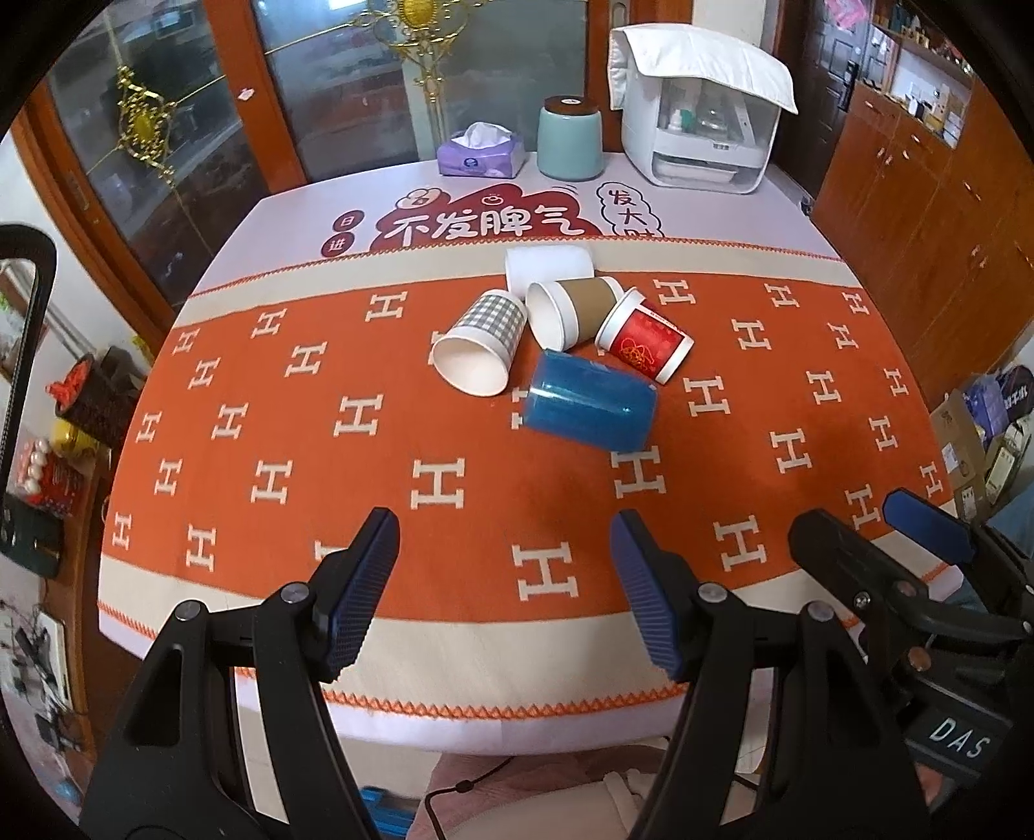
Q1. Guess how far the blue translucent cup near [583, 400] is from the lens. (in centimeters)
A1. 31.5 cm

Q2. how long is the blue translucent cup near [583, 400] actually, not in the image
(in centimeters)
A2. 10.6 cm

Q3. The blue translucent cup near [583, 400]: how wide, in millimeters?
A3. 68 mm

